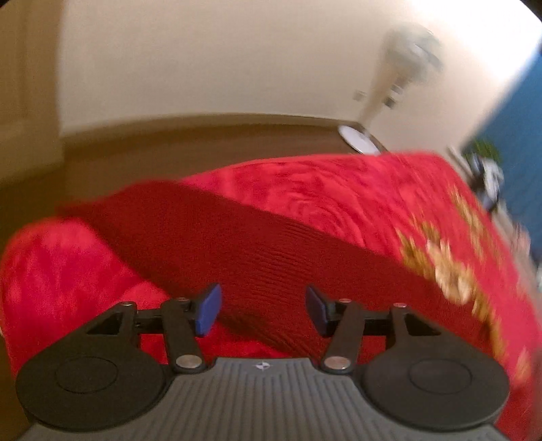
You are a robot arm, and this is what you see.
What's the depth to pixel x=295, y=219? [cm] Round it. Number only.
30

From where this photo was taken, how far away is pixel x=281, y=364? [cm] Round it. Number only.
6

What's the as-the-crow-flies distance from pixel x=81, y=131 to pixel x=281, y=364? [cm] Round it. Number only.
115

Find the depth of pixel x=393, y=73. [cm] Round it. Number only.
143

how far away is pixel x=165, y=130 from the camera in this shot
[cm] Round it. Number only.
107

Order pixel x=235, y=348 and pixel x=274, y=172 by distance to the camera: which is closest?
pixel x=235, y=348

